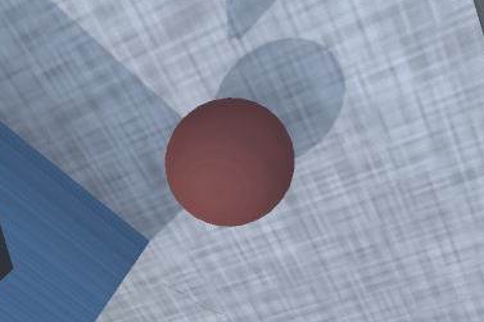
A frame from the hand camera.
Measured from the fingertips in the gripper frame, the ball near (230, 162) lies 0.009 metres to the left, 0.006 metres up and 0.028 metres forward.
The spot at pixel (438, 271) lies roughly 0.114 metres from the fingertips.
